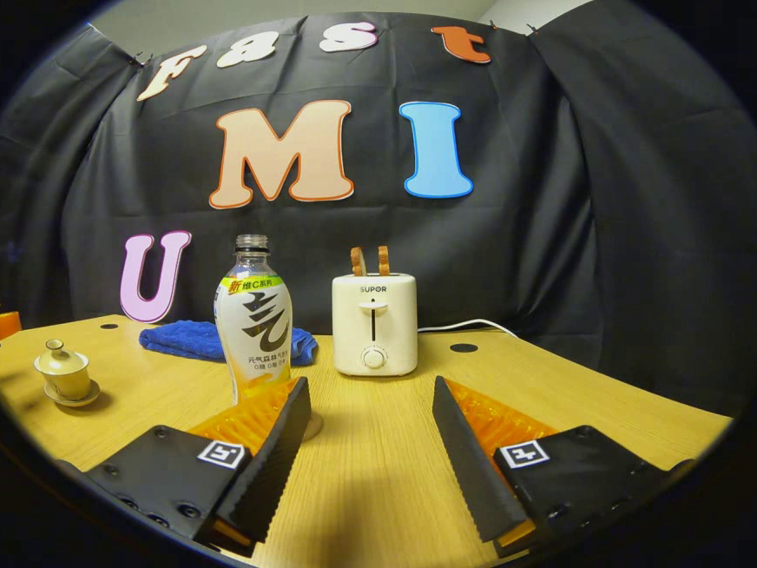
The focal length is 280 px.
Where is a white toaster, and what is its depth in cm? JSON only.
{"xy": [373, 297], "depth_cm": 38.7}
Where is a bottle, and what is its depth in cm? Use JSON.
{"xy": [250, 295], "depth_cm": 17.7}
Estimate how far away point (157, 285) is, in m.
0.600
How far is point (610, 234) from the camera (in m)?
0.491
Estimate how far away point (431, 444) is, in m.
0.210
